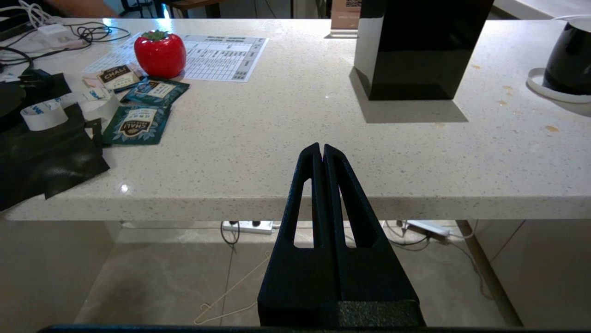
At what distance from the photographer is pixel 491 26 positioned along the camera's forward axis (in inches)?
28.87

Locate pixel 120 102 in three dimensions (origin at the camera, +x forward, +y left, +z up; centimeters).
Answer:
(44.7, 26.3, 10.6)

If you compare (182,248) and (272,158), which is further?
(182,248)

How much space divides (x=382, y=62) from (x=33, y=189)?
443 millimetres

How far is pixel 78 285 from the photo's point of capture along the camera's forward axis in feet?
3.507

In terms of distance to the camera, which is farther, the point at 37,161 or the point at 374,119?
the point at 374,119

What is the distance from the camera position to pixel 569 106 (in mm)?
454

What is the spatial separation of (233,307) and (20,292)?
2.055 ft

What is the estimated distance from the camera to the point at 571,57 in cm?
43.2

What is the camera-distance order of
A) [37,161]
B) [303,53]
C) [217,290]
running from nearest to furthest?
[37,161] < [303,53] < [217,290]

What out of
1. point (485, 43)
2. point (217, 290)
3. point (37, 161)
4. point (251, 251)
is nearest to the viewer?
point (37, 161)

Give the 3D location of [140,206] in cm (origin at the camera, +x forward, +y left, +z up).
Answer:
(31.9, 16.6, -3.6)

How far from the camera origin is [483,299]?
1.098m

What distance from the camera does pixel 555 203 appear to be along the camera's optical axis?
32.0 centimetres

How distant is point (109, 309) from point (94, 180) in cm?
100.4

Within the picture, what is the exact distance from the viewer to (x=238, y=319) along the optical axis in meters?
1.052

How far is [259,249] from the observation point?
125.0 cm

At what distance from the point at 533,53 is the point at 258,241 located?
107.4 centimetres

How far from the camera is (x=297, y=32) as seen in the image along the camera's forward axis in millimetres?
697

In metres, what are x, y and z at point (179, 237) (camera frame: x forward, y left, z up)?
(1.294, 0.503, -0.277)

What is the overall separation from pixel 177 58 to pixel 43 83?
0.661 ft

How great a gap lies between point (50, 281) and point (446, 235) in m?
1.471

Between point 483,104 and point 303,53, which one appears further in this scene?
point 303,53
